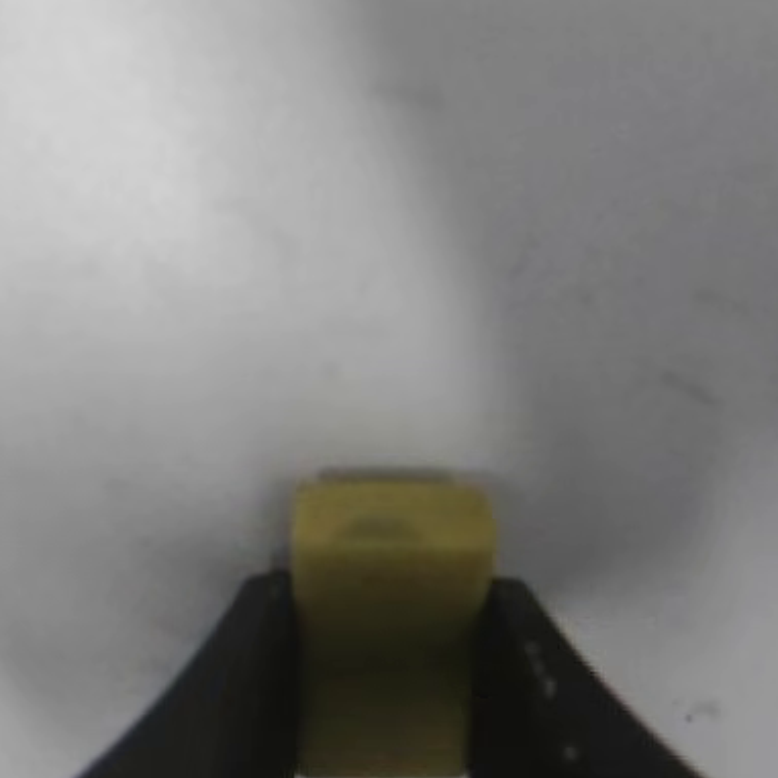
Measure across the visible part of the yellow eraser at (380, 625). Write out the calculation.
Physical size ≈ 1.9 cm
Edges: (299, 625), (472, 625)
Size in the image = 472 − 299 = 173 px
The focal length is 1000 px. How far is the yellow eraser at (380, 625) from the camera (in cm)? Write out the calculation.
Distance = focal length × physical size / size in the image = 1000 × 1.9 / 173 = 11.0 cm
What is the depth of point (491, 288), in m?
0.111
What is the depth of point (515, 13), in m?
0.099
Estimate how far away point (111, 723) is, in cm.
13.4
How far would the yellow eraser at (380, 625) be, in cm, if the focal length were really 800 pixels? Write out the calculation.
Distance = focal length × physical size / size in the image = 800 × 1.9 / 173 = 8.8 cm
